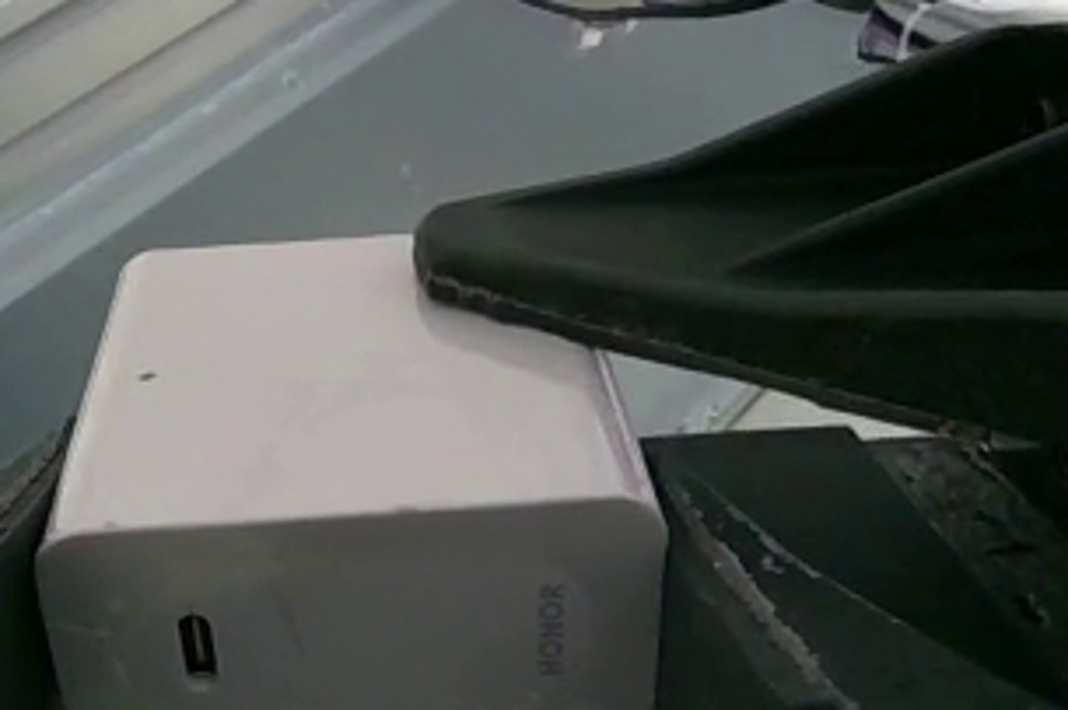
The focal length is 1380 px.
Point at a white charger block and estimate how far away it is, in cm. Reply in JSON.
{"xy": [355, 519], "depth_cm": 11.5}
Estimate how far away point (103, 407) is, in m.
0.131
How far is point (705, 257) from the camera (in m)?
0.140
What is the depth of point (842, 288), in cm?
13.9
